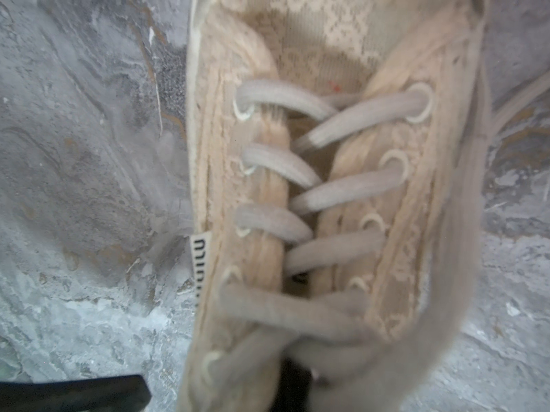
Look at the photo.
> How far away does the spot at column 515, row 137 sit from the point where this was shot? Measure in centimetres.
Approximately 9.4 centimeters
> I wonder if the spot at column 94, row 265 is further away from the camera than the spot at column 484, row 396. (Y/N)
Y
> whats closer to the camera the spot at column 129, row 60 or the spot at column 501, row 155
The spot at column 501, row 155
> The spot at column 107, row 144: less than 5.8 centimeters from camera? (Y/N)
N
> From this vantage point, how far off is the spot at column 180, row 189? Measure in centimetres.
Approximately 13.5 centimeters
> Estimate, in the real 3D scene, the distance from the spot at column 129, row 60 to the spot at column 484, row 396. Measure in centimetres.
Approximately 25.3 centimeters
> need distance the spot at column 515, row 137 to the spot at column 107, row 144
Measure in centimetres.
Approximately 20.7 centimeters
